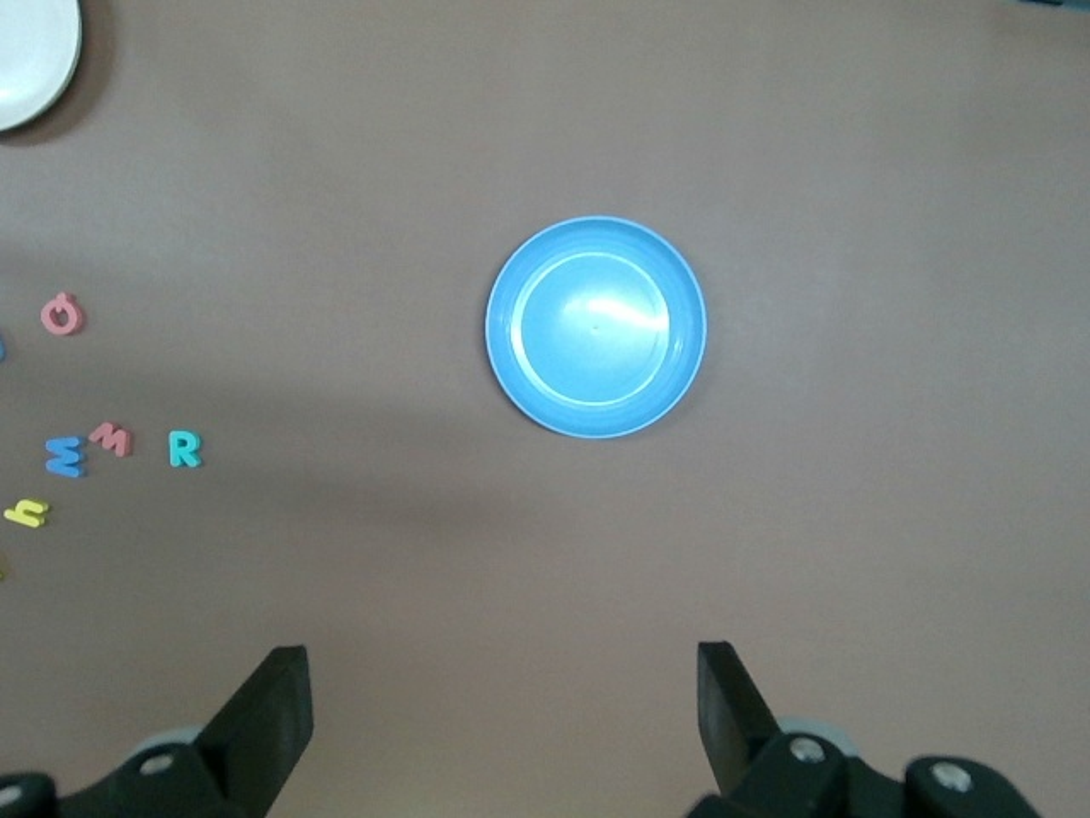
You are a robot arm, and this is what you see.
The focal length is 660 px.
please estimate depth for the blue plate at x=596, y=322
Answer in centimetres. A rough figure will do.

Somewhere near 61 centimetres.

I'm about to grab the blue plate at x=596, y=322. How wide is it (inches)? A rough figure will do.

Best guess: 8 inches.

